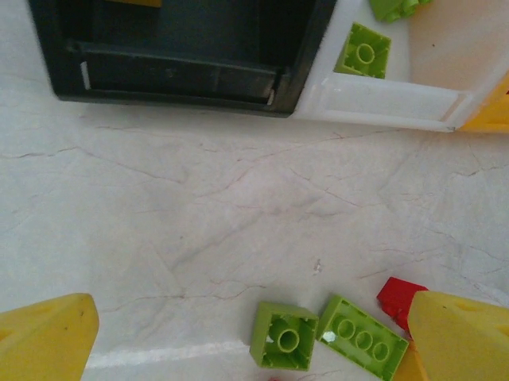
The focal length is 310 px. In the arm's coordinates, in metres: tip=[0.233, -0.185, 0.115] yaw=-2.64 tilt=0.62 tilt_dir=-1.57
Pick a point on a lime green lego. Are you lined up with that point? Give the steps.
Lime green lego: pixel (347, 329)
Spot straight below the gripper: (197, 263)
Error right in the image ~ 0.096 m
Error up in the image ~ -0.047 m
Image right, in the arm's axes = (cos(yaw), sin(yaw)) = (cos(-2.64), sin(-2.64)) = (-0.877, -0.481)
Image up, in the arm's axes = (-sin(yaw), cos(yaw)) = (0.481, -0.877)
Move = error right * image right + error up * image up = 0.096 * (-0.877, -0.481) + (-0.047) * (0.481, -0.877) = (-0.107, -0.005) m
Target = tip + move = (0.233, -0.185) + (-0.107, -0.005) = (0.126, -0.190) m
Distance to move = sqrt((-0.107)**2 + (-0.005)**2) = 0.107 m
Lined up (within 0.02 m)? 0.107 >= 0.02, so no
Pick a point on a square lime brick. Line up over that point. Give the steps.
Square lime brick: pixel (364, 55)
Spot straight below the gripper: (197, 263)
Error right in the image ~ 0.104 m
Error up in the image ~ 0.131 m
Image right, in the arm's axes = (cos(yaw), sin(yaw)) = (cos(-2.64), sin(-2.64)) = (-0.877, -0.481)
Image up, in the arm's axes = (-sin(yaw), cos(yaw)) = (0.481, -0.877)
Move = error right * image right + error up * image up = 0.104 * (-0.877, -0.481) + 0.131 * (0.481, -0.877) = (-0.028, -0.165) m
Target = tip + move = (0.233, -0.185) + (-0.028, -0.165) = (0.205, -0.350) m
Distance to move = sqrt((-0.028)**2 + (-0.165)**2) = 0.167 m
Lined up before moving (within 0.02 m)? 0.167 >= 0.02, so no
